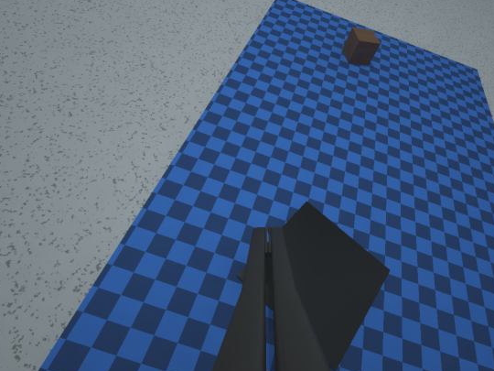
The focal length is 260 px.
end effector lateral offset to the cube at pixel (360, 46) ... Right: 11 centimeters.
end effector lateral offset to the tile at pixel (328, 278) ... Right: 4 centimeters.
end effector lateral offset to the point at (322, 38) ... Right: 7 centimeters.
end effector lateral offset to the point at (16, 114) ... Left: 17 centimeters.
